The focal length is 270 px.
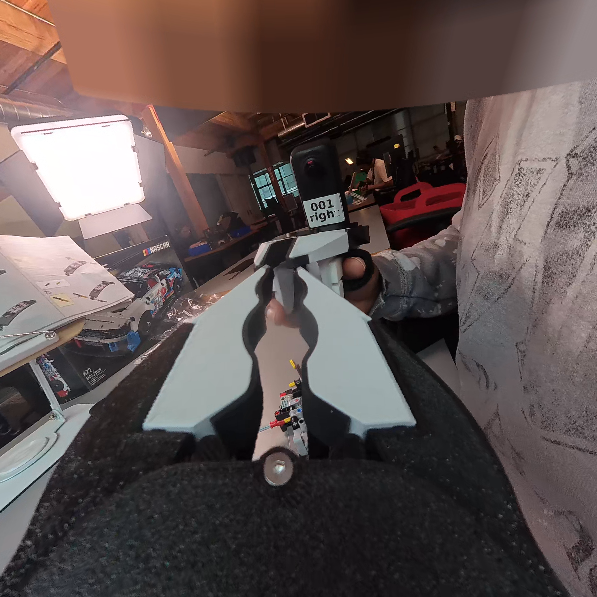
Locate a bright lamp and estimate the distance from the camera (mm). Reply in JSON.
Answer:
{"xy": [79, 165], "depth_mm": 585}

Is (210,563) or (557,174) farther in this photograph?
(557,174)

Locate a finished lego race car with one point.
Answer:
[138,299]

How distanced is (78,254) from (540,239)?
722 millimetres

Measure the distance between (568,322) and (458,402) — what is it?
6.2cm

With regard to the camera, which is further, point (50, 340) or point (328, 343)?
point (50, 340)

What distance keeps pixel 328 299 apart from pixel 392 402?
48 millimetres

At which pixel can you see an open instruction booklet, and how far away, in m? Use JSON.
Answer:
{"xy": [24, 282], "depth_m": 0.426}

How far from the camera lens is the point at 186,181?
4.145 metres

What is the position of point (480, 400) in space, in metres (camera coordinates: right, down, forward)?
(0.125, 0.070, 0.187)

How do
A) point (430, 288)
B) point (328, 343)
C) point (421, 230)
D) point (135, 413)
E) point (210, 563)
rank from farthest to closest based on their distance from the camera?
point (421, 230)
point (430, 288)
point (328, 343)
point (135, 413)
point (210, 563)

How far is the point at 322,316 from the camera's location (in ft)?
0.326

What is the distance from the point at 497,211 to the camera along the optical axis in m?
0.145

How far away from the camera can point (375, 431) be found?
63 millimetres

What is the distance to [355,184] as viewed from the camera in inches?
152.79

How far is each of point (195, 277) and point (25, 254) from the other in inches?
119.36

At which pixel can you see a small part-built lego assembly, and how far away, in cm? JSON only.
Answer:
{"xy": [293, 413], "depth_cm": 28.6}

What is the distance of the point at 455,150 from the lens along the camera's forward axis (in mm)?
4185

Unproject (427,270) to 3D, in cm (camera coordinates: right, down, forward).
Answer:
(15.2, -3.3, 32.0)

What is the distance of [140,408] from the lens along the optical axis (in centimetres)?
6.6

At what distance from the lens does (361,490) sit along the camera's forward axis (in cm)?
4.9
